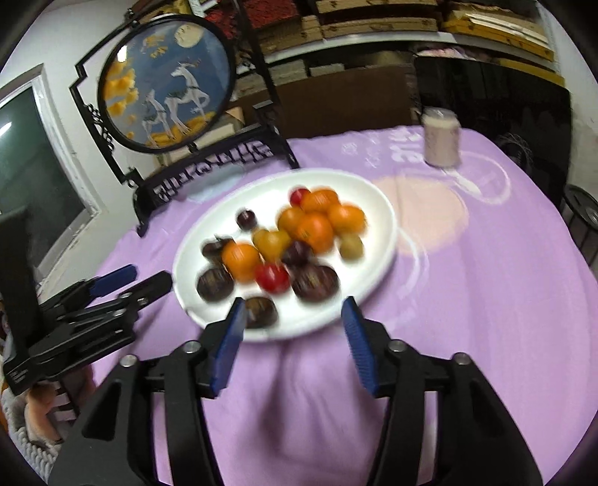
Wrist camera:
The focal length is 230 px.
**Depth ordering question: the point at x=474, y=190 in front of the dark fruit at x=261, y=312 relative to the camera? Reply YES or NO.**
NO

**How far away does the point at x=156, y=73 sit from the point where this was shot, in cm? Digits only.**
28.9

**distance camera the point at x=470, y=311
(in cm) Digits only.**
14.4

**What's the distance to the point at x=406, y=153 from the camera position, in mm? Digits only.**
368

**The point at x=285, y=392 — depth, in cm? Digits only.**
15.1

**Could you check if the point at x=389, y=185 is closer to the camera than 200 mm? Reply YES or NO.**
NO

